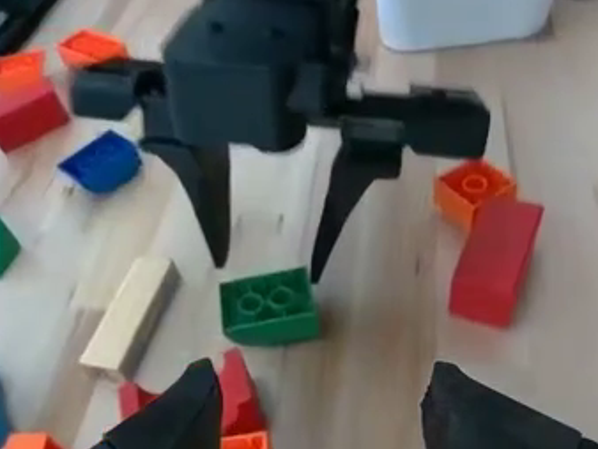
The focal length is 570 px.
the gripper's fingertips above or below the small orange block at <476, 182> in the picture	below
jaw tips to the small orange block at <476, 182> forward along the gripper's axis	226 mm
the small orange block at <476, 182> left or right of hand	right
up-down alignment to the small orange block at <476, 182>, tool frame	6 mm up
